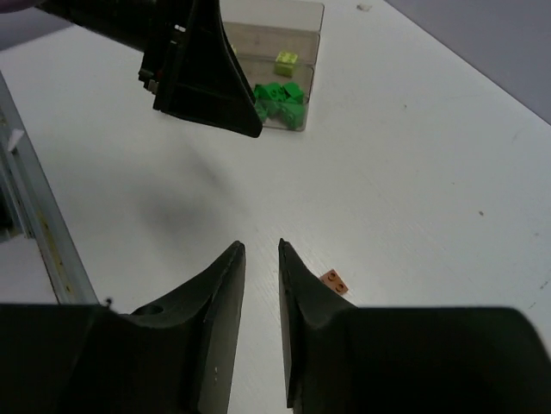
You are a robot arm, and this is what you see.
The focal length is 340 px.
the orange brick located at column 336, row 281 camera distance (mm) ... 412
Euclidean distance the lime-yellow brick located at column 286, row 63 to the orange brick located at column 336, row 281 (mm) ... 371
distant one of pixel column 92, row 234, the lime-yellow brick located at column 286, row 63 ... lime-yellow brick located at column 286, row 63
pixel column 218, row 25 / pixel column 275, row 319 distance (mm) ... 307
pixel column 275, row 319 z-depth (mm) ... 397
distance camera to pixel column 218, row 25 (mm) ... 224
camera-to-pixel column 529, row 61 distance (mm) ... 516
